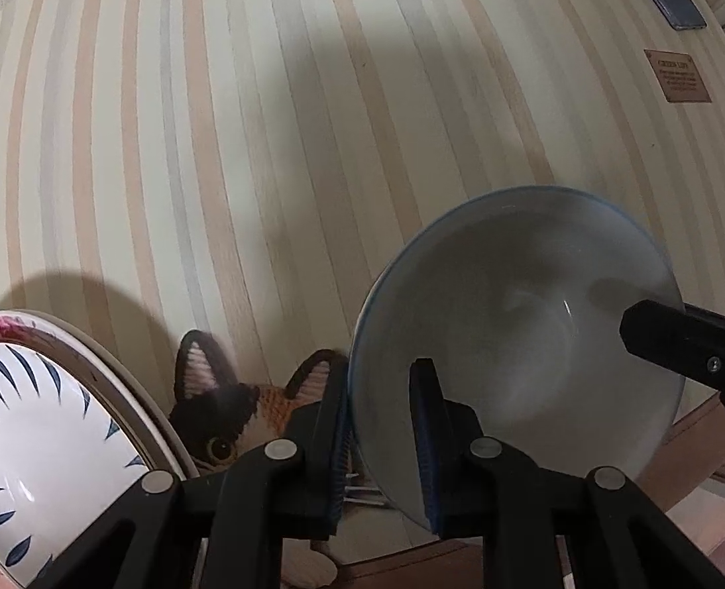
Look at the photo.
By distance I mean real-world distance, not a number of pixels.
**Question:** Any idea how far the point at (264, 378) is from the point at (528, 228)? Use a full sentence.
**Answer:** A straight line from the point at (264, 378) to the point at (528, 228) would be 0.151 meters long.

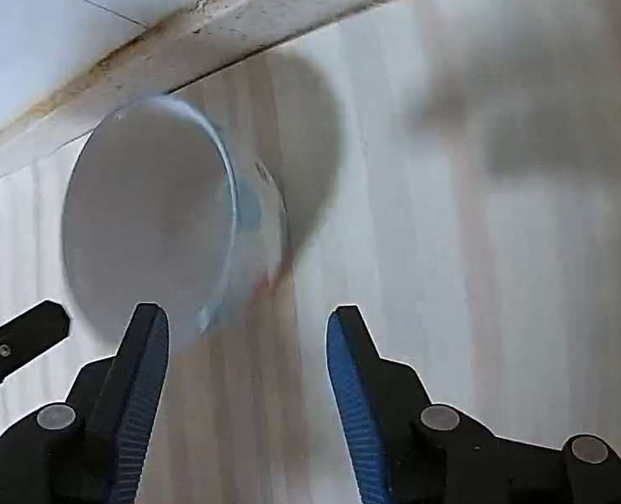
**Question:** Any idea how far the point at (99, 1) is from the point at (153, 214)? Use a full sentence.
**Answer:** A straight line from the point at (99, 1) to the point at (153, 214) would be 0.116 meters long.

